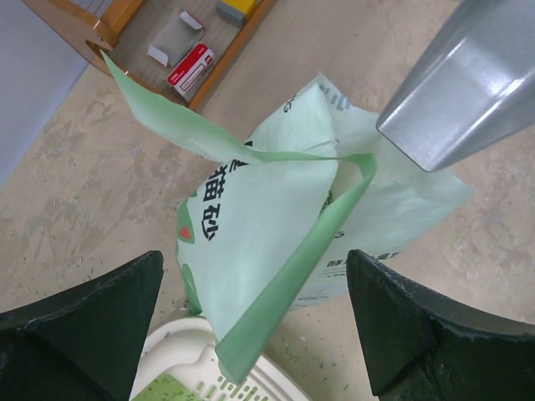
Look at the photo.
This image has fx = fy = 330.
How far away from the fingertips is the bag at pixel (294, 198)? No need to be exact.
6 centimetres

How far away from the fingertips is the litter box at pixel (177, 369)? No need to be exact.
24 centimetres

